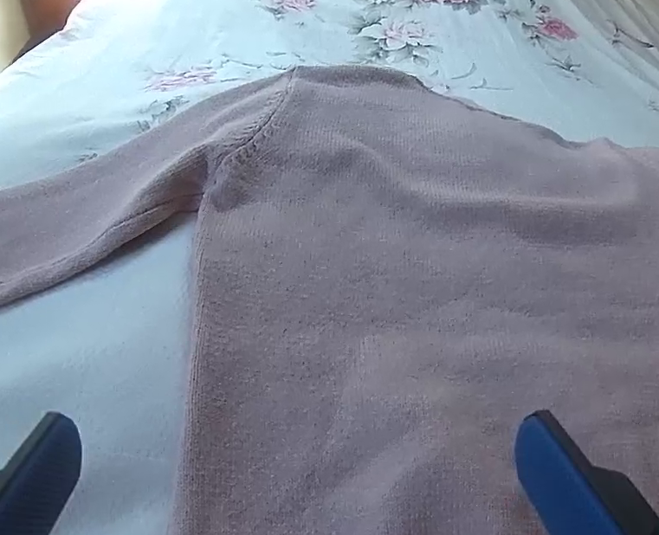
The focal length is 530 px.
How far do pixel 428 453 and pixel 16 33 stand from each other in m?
1.92

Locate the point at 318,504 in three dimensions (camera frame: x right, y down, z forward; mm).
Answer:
(-5, 121, 254)

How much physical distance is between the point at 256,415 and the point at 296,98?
27.8 centimetres

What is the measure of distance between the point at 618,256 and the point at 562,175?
0.304 feet

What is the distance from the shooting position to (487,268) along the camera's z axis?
34.4cm

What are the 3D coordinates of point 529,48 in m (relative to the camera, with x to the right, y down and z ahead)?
(0.363, -0.391, 0.851)

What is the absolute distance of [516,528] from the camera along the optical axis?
0.23 m

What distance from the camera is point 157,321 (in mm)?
315

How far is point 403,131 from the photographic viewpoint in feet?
1.41

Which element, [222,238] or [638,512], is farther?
[222,238]

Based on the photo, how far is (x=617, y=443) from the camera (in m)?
0.26

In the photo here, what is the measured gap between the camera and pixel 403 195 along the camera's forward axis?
1.254 ft

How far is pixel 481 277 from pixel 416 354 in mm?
75

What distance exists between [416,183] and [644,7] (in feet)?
4.20

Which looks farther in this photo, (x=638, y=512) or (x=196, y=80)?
(x=196, y=80)

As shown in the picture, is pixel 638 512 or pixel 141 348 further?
pixel 141 348

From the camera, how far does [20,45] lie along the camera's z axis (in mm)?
1566

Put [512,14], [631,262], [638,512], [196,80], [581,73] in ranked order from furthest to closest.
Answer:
[512,14] → [581,73] → [196,80] → [631,262] → [638,512]

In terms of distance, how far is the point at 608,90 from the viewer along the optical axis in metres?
0.78

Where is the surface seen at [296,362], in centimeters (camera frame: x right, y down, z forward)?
(-1.8, 5.4, 29.8)

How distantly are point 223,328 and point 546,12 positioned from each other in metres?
0.99

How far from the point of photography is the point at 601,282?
1.089ft

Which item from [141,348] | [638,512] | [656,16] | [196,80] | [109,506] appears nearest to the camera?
[638,512]
